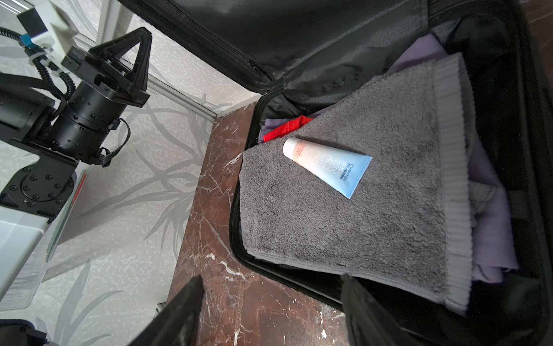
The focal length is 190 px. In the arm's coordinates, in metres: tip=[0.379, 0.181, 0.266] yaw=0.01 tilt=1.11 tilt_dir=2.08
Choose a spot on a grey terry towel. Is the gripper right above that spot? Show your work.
Grey terry towel: at (392, 236)
Where the gripper would land: (380, 278)
Offset right in the image ~ 0.025 m
Offset up in the image ~ 0.037 m
Image right, in the arm's axes = (cos(yaw), sin(yaw)) = (cos(0.01), sin(0.01)) = (1.000, 0.010)
Image up, in the arm's axes = (-sin(yaw), cos(yaw)) = (-0.010, 1.000)
Move = offset right * image right + offset up * image up = 0.025 * (1.000, 0.010) + 0.037 * (-0.010, 1.000) = (0.025, 0.037) m
New position = tip + move = (0.379, 0.181) + (0.025, 0.037) = (0.404, 0.218) m
Distance to move = sqrt(0.025**2 + 0.037**2) = 0.045 m
Lined up (within 0.02 m)? 0.045 >= 0.02, so no
